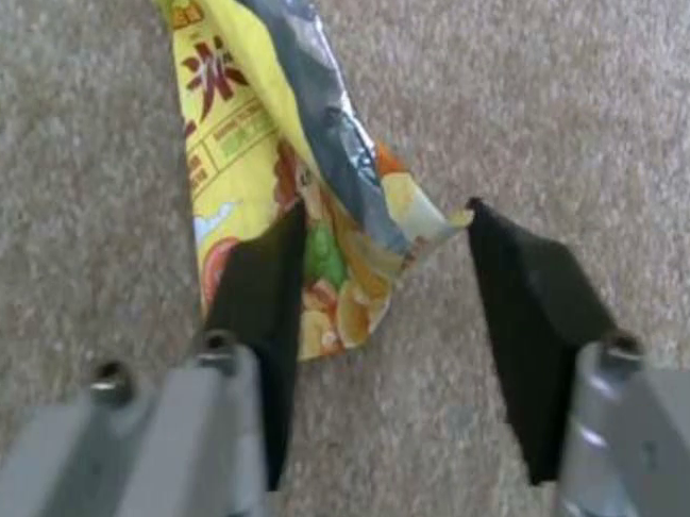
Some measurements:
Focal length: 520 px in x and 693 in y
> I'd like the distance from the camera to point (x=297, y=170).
Around 13.9 cm.
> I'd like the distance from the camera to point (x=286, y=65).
Around 12.6 cm.
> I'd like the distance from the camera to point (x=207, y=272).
Around 14.2 cm.
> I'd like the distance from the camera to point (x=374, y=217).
Around 12.2 cm.
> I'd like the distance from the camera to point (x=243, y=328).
Around 9.0 cm.
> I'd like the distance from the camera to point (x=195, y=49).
Around 14.8 cm.
